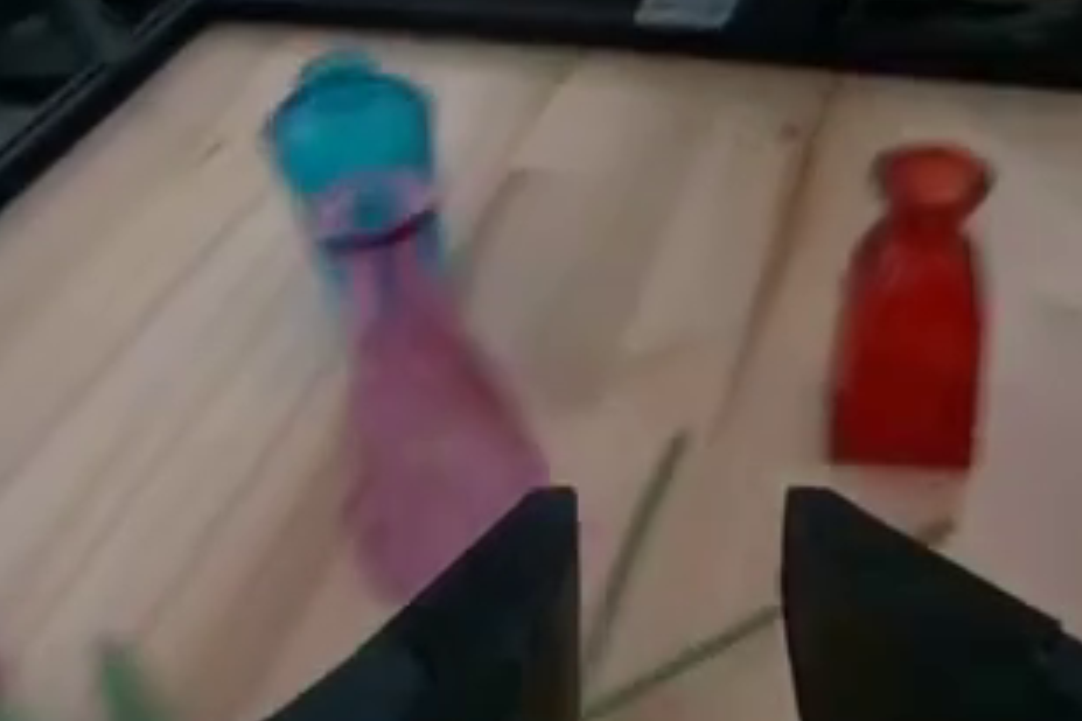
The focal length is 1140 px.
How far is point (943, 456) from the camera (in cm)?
39.6
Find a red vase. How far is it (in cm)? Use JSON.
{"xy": [908, 344], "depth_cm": 37.3}
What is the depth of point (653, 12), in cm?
62.5
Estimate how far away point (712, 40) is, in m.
0.612
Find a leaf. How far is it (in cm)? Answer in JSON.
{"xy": [138, 719], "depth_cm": 35.5}
